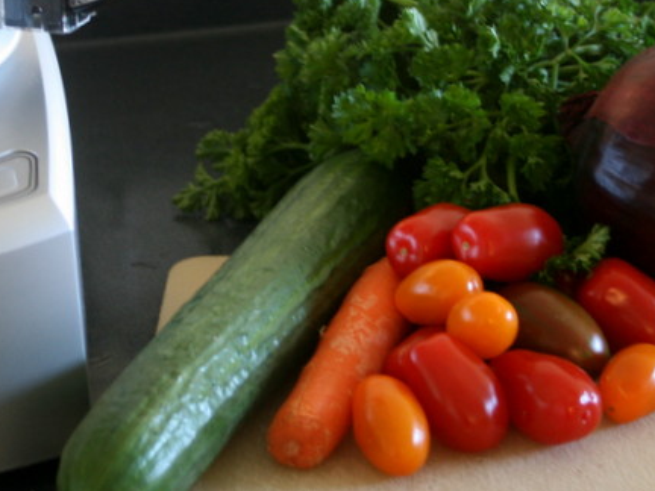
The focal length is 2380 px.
How far away does the cherry tomato located at x=454, y=391 sit from the point where this was shot?

906mm

Report the point-to-point distance between the cucumber located at x=226, y=349 and the cherry tomato located at x=454, y=391.

88mm

How far does the baby carrot located at x=338, y=370 lie from the point of view of this shot?

932mm

Please report the distance between the lens and the cucumber located at x=226, y=349.

908mm

From where this photo was taken, how far away is the orange cherry tomato located at x=390, y=426?

896mm

From the camera, how far is the surface at x=328, y=367?

934mm

Please determine how far apart the baby carrot located at x=338, y=370 and the orange cherry tomato located at x=390, y=426 are.

43mm

